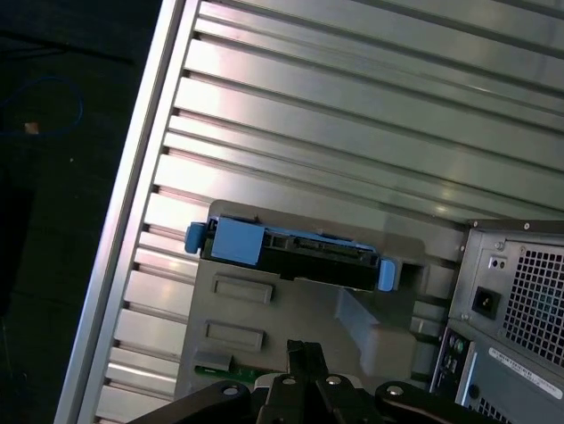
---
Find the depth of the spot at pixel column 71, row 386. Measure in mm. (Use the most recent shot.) 344
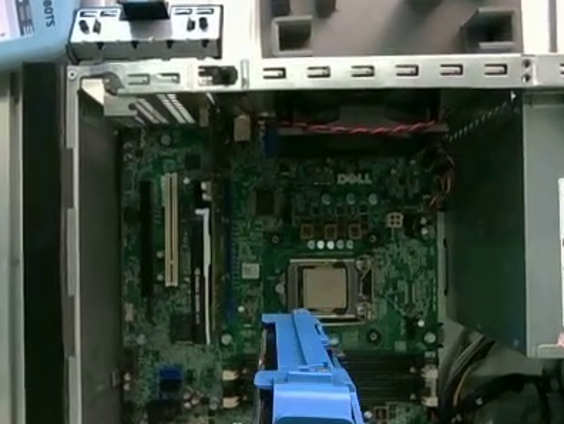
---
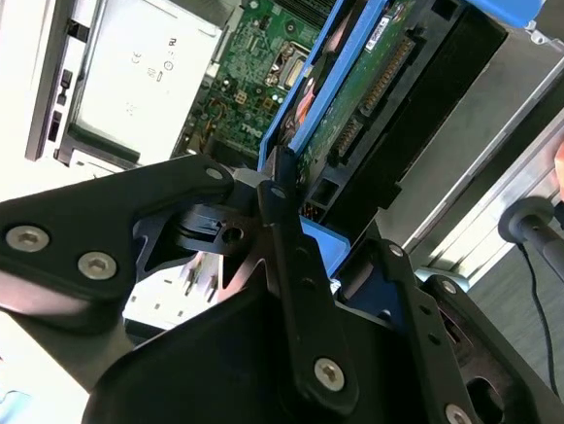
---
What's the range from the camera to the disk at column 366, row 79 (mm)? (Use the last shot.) 120
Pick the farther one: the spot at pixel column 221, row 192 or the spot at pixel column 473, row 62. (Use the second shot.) spot at pixel column 221, row 192
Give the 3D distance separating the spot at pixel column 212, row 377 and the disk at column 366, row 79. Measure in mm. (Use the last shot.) 97
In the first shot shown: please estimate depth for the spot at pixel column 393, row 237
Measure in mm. 348
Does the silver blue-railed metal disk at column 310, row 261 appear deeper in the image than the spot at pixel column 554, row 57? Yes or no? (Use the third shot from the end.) no
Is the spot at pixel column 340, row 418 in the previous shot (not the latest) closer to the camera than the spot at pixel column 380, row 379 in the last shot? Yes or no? no
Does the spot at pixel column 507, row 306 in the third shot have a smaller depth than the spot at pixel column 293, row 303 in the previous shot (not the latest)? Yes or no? no
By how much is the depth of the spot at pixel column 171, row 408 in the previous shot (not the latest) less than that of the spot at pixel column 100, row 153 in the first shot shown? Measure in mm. 771
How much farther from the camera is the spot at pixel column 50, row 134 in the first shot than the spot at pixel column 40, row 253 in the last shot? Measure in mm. 1113
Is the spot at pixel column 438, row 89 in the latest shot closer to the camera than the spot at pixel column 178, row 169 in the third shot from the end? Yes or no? yes
